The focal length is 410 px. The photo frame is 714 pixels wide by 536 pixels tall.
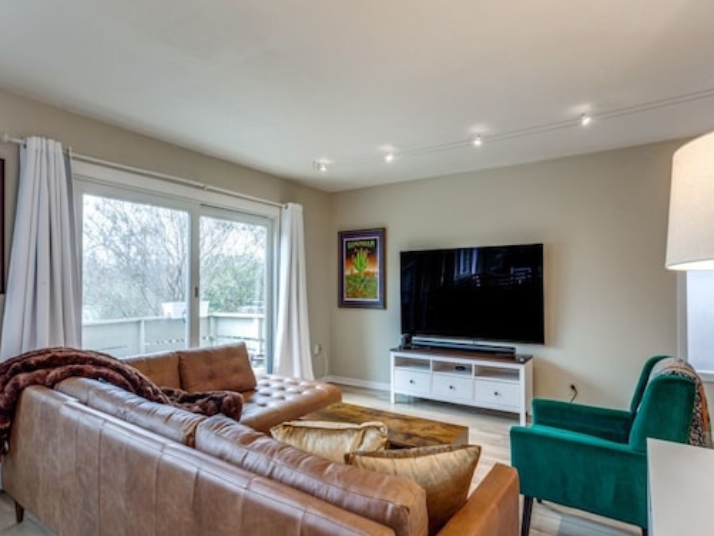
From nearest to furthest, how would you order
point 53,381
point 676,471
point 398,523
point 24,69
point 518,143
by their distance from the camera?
point 398,523, point 676,471, point 53,381, point 24,69, point 518,143

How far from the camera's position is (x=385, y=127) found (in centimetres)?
324

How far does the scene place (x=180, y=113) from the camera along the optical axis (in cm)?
290

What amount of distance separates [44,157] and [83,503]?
218 centimetres

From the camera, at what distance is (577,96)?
9.02 ft

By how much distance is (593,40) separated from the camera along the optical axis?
2.13m

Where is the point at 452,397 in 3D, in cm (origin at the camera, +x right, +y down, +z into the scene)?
(92, 126, 404)

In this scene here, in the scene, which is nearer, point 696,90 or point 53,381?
point 53,381

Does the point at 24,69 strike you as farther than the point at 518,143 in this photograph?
No

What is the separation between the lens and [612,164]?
149 inches

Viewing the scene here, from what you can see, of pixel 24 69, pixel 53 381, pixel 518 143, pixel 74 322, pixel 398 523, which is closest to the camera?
pixel 398 523

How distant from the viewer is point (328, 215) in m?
5.36

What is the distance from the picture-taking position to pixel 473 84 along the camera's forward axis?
2.58 meters

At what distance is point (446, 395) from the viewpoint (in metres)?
4.07

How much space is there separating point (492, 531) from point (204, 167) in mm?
3623

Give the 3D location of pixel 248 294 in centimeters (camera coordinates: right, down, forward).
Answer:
(-117, 29, 438)

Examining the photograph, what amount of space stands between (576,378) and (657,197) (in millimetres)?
1705

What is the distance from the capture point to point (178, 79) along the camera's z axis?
242 centimetres

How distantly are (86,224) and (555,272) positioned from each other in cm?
402

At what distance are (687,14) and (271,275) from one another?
3810 millimetres

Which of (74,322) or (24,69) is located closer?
(24,69)

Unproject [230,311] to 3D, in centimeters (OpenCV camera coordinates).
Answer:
(-130, 45, 413)

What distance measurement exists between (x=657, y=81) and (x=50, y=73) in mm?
3556
